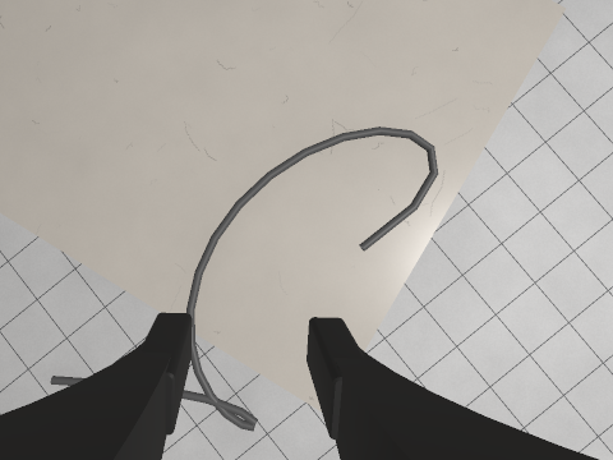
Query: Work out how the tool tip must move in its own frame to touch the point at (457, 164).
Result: 0.096 m right, 0.047 m up, 0.082 m forward
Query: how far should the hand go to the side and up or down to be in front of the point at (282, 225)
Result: 0.017 m right, 0.019 m up
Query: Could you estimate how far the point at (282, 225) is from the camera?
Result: Roughly 0.201 m
